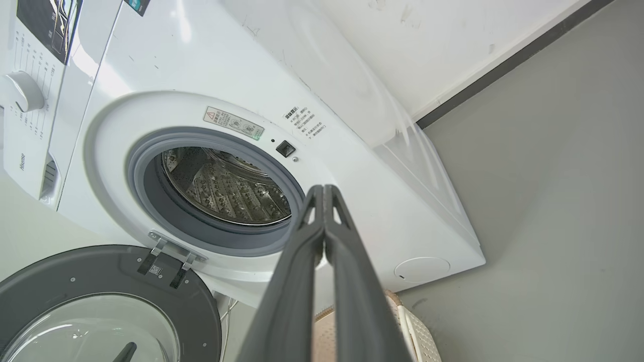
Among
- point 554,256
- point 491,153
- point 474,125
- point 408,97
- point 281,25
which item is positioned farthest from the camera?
point 408,97

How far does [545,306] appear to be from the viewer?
402mm

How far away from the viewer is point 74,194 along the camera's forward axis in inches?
18.20

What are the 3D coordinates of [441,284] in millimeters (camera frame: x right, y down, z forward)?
(279, 244, 556)

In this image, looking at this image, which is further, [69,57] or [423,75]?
[423,75]

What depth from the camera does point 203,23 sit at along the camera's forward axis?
249 millimetres

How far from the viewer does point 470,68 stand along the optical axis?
79.0 centimetres

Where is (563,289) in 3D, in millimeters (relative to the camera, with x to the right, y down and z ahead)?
(413, 189, 396)

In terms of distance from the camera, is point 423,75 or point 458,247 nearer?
point 458,247

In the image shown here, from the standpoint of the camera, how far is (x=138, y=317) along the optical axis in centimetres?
49.2

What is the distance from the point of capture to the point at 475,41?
2.423 feet

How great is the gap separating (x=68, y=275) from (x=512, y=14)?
1.234 m

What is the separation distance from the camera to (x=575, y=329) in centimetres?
35.7

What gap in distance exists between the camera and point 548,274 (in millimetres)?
425

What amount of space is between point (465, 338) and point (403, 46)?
786 mm

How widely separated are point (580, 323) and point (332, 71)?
0.555 meters

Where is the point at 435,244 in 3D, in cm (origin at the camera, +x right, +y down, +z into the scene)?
(21.4, 12.3, 45.5)

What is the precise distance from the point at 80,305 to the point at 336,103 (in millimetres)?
585

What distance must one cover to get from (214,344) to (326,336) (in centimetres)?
26.1

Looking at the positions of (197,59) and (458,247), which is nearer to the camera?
(197,59)

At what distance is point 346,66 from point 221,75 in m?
0.297

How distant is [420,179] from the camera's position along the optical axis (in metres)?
0.446

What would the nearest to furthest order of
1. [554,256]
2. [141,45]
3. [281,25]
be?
1. [141,45]
2. [281,25]
3. [554,256]
